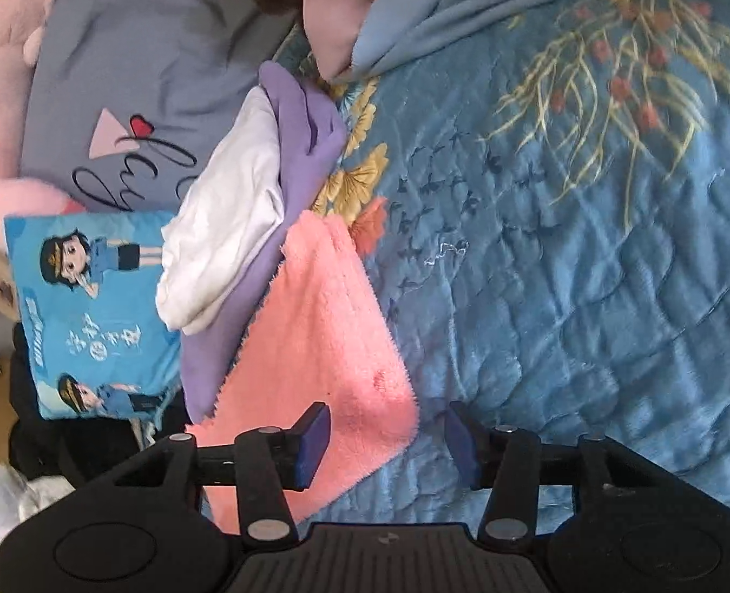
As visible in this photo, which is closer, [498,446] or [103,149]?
[498,446]

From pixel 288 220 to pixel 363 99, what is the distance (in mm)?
111

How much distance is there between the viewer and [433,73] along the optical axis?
226 mm

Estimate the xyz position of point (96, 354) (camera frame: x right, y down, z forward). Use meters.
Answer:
(-0.470, 0.093, 0.580)

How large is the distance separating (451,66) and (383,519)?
257 millimetres

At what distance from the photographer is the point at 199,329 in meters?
0.391

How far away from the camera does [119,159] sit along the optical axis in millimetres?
587

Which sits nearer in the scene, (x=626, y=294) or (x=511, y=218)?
(x=626, y=294)

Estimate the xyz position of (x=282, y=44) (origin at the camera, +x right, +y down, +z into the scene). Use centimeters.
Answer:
(-12.0, -35.4, 47.4)

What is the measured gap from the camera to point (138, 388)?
0.614m

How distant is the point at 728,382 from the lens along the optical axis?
77 millimetres

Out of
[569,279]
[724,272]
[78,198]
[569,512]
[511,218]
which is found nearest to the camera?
[724,272]

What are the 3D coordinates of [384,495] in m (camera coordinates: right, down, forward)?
(0.009, 0.098, 0.181)

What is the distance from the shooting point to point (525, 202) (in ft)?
0.502

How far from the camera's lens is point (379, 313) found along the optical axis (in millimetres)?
208

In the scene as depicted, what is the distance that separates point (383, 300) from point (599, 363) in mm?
120

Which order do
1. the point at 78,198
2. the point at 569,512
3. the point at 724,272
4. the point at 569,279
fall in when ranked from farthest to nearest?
the point at 78,198 → the point at 569,279 → the point at 569,512 → the point at 724,272

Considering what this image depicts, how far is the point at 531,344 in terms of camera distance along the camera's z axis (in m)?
0.138

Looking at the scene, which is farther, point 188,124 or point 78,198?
point 78,198

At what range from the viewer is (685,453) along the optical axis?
8.3cm

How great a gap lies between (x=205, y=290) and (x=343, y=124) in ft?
0.619

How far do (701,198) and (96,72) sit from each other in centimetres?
74.0

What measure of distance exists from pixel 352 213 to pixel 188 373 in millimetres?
368
